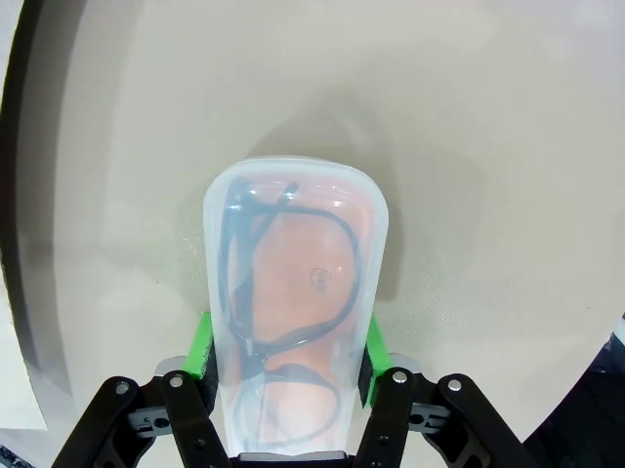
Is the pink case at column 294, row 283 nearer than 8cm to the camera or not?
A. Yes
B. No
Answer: B
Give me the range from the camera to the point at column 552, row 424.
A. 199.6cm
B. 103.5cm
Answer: B
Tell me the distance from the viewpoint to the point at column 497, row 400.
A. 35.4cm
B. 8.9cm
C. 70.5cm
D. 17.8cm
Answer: D
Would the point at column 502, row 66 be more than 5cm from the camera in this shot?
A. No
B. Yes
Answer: B
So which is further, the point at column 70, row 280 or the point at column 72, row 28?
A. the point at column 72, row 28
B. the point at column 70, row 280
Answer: B
